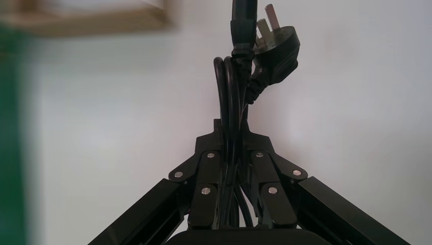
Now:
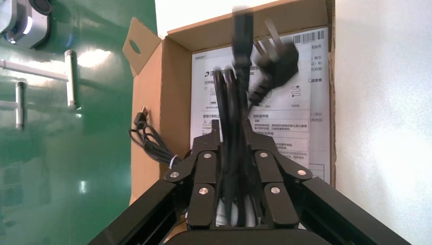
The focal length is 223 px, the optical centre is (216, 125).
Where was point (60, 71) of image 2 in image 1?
out of view
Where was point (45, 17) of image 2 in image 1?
out of view
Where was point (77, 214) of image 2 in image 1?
out of view
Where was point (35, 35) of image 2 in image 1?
out of view
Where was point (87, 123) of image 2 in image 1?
out of view
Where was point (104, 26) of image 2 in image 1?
out of view
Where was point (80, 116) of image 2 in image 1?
out of view
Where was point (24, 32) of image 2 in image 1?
out of view
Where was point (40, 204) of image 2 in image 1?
out of view
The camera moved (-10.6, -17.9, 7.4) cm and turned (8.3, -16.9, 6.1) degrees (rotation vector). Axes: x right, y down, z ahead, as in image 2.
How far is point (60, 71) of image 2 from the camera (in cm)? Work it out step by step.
Same point in image 1: out of view, so can't triangulate
Depth by eye ≈ 188.1 cm
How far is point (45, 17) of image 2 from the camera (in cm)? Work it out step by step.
Same point in image 1: out of view, so can't triangulate
Depth by eye ≈ 198.1 cm
